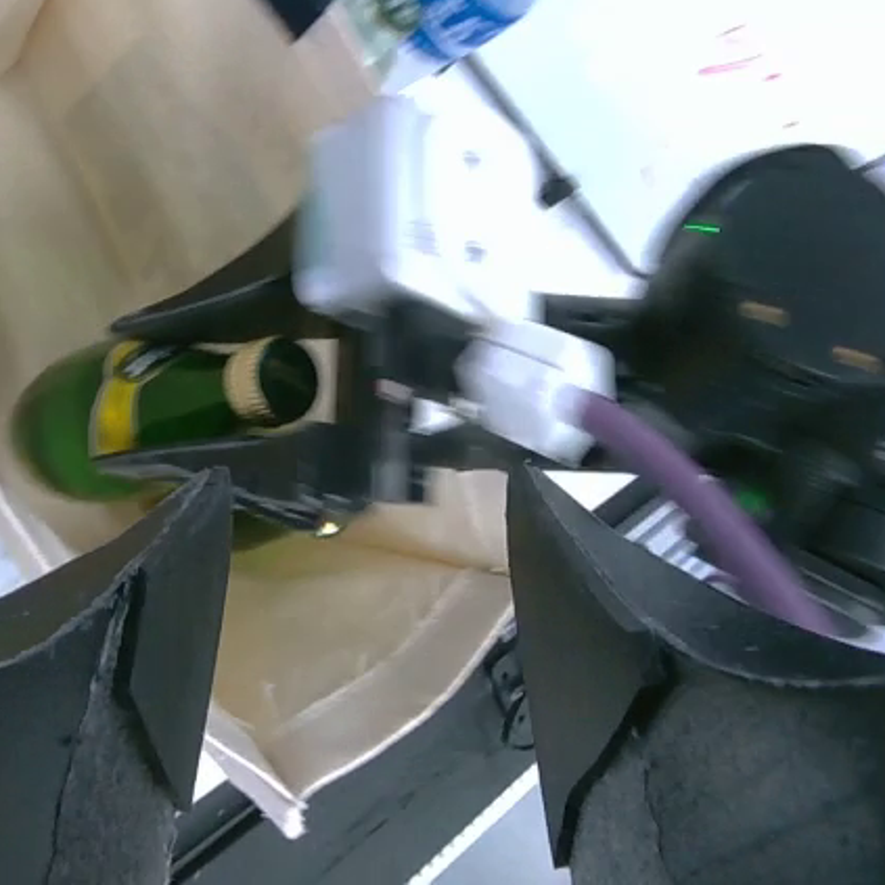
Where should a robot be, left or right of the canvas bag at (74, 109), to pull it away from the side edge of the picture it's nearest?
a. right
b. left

a

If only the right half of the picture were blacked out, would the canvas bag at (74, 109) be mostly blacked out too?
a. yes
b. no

b

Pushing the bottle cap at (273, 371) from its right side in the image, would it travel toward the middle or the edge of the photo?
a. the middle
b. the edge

b

